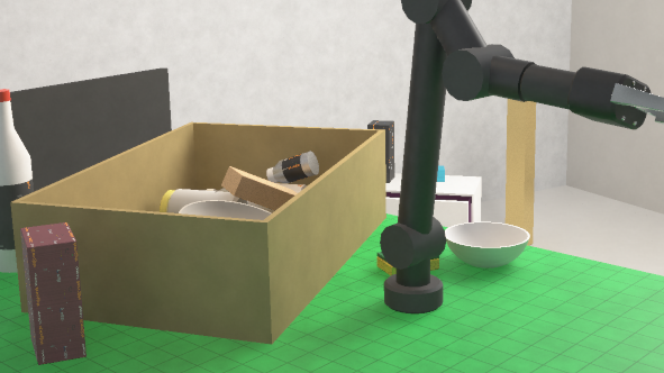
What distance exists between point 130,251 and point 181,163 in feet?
1.84

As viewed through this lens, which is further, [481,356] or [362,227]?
[362,227]

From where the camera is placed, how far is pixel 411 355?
1.27m

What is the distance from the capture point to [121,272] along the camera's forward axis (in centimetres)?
135.8

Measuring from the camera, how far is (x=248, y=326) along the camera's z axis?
131.6 cm

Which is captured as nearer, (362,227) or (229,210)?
(229,210)

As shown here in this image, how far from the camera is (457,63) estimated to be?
1.23m

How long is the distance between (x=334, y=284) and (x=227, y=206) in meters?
0.21

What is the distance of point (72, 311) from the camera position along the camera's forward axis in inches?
49.49

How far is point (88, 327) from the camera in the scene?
1.38 metres

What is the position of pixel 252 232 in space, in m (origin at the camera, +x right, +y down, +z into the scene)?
(-0.105, 0.060, 1.278)

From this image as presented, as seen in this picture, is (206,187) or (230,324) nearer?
(230,324)

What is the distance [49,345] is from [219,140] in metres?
0.74

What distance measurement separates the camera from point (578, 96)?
111.3 centimetres

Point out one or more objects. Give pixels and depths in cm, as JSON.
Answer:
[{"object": "bottle", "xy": [293, 169], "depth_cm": 180.1}, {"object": "box", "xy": [53, 292], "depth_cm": 124.1}]

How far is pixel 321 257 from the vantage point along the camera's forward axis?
1498 millimetres

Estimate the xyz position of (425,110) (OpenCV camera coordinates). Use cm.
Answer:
(12.6, -10.3, 132.8)

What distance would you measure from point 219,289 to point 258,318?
0.217 ft
